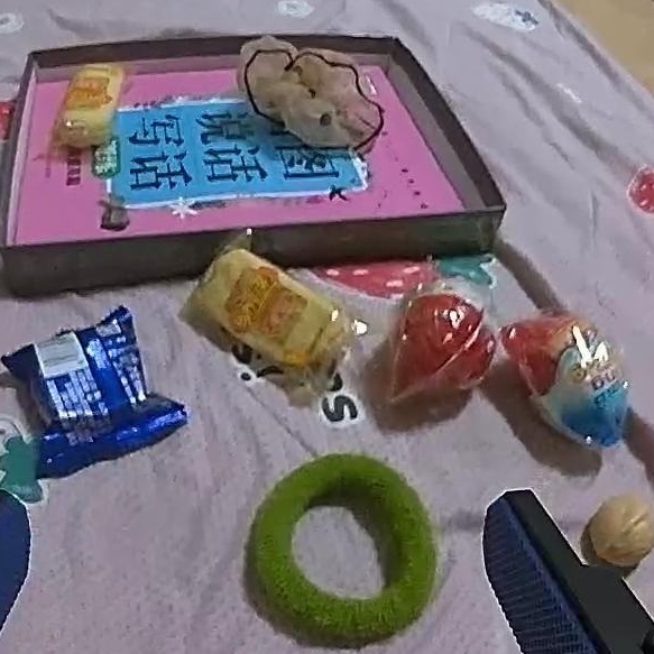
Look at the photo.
1. If the camera's view of one object were obstructed by the other after lining them up, which would be doing the obstructing, the blue packet seen at <95, 393> or the beige scrunchie seen at <309, 95>?
(A) the blue packet (B) the beige scrunchie
A
2. If two balls were rolled at equal speed straight from the camera, one to the yellow snack pack seen at <90, 103> and one to the walnut seen at <620, 530>, which object would be hit later, the yellow snack pack seen at <90, 103> or the walnut seen at <620, 530>?
(A) the yellow snack pack (B) the walnut
A
3. Taking the top-left corner as the origin, which would have the maximum y pixel coordinate, the walnut seen at <620, 530> or the blue packet seen at <95, 393>?
(A) the walnut (B) the blue packet
A
4. If the robot turned its wrist camera as little as possible so that the blue packet seen at <95, 393> just slipped out of view, would it turn left or right?
(A) right (B) left
A
5. Shifting my gaze from the walnut seen at <620, 530> to the beige scrunchie seen at <309, 95> in this shot, do my eyes move left or right?
(A) right (B) left
B
6. Cutting a taut straight cable from the camera to each object, which object, the blue packet seen at <95, 393> or the yellow snack pack seen at <90, 103>, gets the longer cable?
(A) the yellow snack pack (B) the blue packet
A
